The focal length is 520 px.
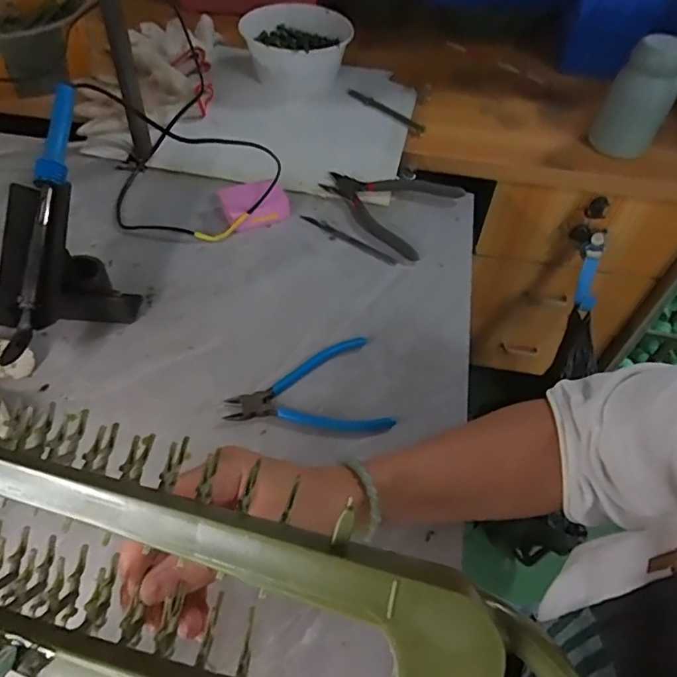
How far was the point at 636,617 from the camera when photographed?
24.6 cm

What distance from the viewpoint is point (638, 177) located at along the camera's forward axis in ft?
2.306

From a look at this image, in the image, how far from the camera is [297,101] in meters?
0.794

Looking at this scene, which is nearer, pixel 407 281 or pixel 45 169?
pixel 45 169

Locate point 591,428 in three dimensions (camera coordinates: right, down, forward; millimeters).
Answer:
(172, 61, 353)

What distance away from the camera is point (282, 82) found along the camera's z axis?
0.803 metres

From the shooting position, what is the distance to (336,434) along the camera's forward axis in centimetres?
46.3

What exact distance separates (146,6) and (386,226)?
703mm

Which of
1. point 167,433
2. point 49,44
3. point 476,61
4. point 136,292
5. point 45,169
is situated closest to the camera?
point 167,433

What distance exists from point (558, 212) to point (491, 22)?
0.358 metres

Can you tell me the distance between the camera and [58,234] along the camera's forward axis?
481 millimetres

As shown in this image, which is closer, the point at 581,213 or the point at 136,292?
the point at 136,292

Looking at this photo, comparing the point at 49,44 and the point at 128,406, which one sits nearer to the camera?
the point at 128,406

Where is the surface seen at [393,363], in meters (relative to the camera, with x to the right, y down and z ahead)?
(0.054, 0.025, 0.515)

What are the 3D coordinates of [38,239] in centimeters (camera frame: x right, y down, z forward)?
(-27.4, -9.1, 47.5)

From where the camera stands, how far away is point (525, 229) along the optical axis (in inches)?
33.47

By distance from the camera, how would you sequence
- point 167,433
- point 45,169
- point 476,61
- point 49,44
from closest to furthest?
point 167,433
point 45,169
point 49,44
point 476,61

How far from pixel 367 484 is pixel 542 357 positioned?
2.730 ft

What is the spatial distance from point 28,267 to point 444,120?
61.5 centimetres

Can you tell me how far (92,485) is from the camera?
197mm

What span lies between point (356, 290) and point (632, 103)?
591mm

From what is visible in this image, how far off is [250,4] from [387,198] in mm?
578

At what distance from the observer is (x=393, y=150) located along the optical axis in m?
0.766
